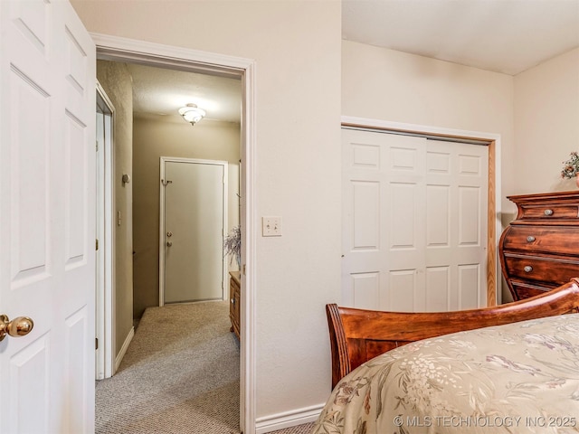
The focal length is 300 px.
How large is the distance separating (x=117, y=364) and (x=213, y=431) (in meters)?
1.15

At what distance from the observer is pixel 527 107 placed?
2.79 metres

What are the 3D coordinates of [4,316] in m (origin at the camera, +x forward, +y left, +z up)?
(0.76, 0.74, -0.26)

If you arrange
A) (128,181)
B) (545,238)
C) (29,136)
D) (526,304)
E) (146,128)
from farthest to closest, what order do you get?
1. (146,128)
2. (128,181)
3. (545,238)
4. (526,304)
5. (29,136)

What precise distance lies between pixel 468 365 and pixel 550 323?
0.46 metres

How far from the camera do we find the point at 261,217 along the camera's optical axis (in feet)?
5.38

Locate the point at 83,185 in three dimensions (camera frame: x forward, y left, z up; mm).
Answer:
(1271, 886, 134)

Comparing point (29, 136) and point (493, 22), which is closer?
point (29, 136)

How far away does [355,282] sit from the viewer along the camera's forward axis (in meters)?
2.38

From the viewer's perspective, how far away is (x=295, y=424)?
169 centimetres

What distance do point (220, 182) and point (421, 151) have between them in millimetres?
2786

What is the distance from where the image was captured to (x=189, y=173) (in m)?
4.16

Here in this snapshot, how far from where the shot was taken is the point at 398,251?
252 cm

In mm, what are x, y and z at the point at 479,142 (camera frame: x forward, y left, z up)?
(2840, -1832, 718)

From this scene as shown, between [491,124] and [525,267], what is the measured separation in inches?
55.9

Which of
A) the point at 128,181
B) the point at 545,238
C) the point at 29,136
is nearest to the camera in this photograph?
the point at 29,136

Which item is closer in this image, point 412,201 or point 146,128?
point 412,201

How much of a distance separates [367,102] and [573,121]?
1729mm

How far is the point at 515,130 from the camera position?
289 centimetres

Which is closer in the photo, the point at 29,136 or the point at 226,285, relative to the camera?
the point at 29,136

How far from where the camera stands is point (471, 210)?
2.80 metres

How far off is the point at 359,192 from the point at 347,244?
44 centimetres

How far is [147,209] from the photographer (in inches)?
156
